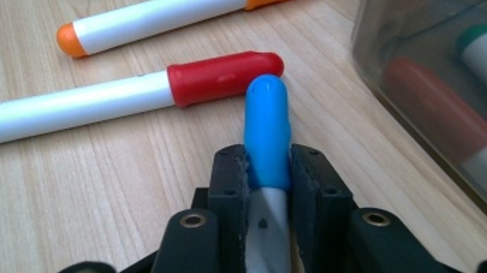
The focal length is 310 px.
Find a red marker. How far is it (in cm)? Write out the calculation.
Location: (198, 81)
Edge pixels: (108, 82), (115, 117)
Size in the image = sqrt((115 - 108)^2 + (117 - 82)^2) = 36 px
Real size: about 1.4 cm
Depth = focal length * real size / size in the image = 310 * 1.4 / 36 = 12.1 cm
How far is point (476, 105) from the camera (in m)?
0.110
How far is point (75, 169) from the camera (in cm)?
12.0
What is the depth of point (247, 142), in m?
0.097
